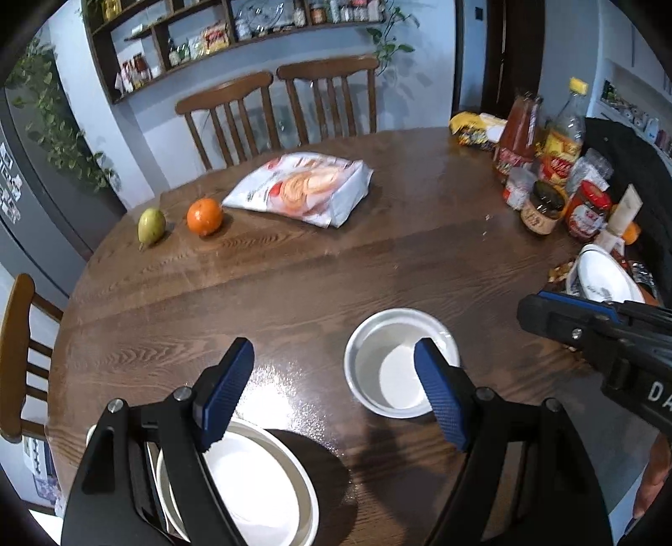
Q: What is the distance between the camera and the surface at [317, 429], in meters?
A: 0.200 m.
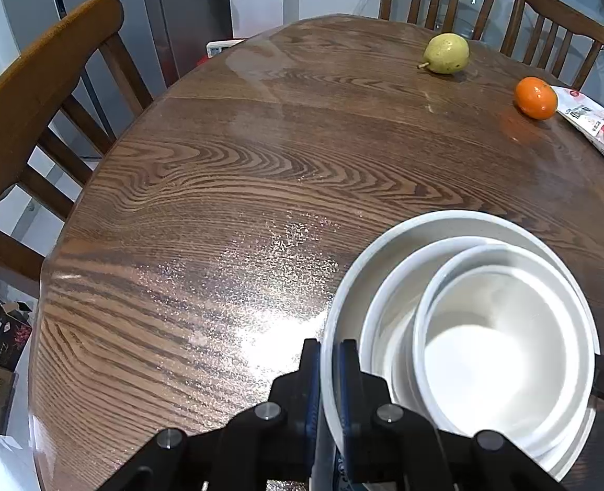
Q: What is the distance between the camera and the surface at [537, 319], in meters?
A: 0.118 m.
